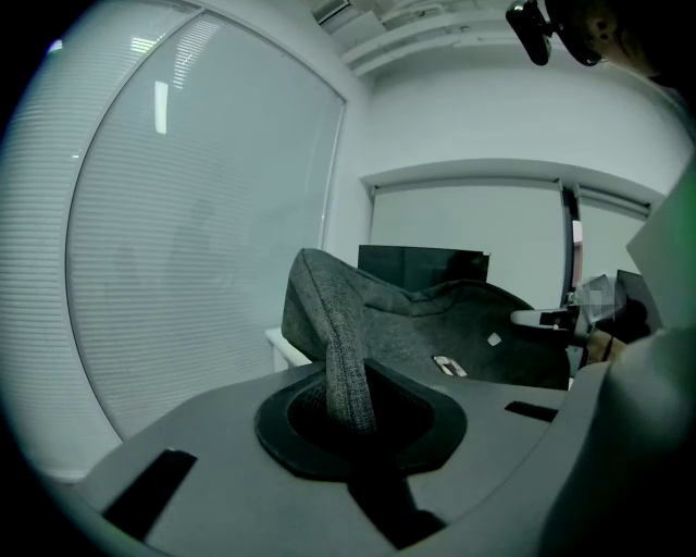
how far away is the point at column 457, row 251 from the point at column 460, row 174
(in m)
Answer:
0.62 m
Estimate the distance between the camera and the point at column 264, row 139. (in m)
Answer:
0.55 m
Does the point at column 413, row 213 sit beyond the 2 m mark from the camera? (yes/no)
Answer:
no
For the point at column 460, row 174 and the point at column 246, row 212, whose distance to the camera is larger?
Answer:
the point at column 460, row 174
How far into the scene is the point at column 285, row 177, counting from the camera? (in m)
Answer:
0.68 m
